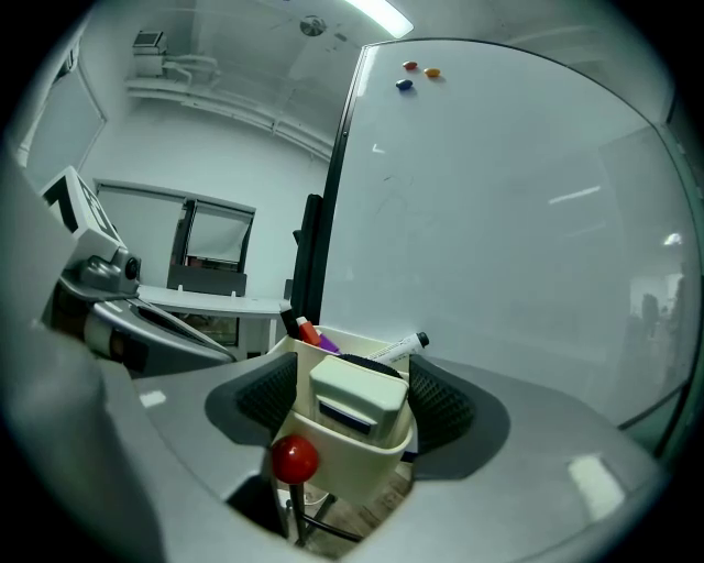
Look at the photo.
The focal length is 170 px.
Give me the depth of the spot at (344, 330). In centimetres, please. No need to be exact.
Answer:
18
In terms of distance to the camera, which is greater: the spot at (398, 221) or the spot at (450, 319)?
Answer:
spot at (398, 221)
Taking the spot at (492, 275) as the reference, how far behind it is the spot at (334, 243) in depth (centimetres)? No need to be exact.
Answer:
7
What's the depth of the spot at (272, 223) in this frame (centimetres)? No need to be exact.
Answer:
183
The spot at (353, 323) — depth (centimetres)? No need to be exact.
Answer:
18
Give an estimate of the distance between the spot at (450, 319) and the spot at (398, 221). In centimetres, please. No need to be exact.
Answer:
11
